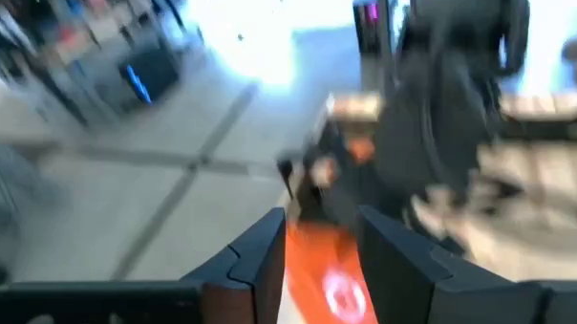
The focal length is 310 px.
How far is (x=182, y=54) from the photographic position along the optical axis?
4199 mm

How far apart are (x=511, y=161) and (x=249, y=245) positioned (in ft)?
2.550

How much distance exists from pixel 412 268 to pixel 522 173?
742mm

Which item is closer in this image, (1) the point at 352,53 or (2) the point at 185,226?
(2) the point at 185,226

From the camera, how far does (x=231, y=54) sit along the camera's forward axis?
391.5 cm

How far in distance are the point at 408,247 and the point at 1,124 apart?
5.633 m

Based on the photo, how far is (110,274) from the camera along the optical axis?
6.354 ft

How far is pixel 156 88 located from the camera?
11.640ft

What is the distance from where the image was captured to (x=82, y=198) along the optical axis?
8.619 feet

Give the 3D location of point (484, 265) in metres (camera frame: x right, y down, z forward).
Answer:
(0.347, 0.183, 0.537)

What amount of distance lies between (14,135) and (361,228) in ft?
17.151

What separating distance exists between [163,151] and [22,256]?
1291mm

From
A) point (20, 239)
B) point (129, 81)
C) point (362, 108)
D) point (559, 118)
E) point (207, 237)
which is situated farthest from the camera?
point (129, 81)

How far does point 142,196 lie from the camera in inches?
94.79

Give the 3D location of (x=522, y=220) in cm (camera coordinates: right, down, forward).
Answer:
(44.0, 11.0, 57.2)

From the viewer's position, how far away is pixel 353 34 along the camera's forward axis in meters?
3.255

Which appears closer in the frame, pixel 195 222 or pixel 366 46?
pixel 195 222

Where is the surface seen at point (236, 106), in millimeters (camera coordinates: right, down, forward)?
(-496, -526, 2956)

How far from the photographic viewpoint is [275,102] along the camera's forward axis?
278.3 centimetres

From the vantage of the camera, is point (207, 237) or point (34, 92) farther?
point (34, 92)

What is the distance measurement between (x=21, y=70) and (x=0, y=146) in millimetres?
1375

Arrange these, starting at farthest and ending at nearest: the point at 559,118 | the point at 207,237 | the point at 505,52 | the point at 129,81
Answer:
1. the point at 129,81
2. the point at 207,237
3. the point at 559,118
4. the point at 505,52

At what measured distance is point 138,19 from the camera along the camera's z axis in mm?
3980
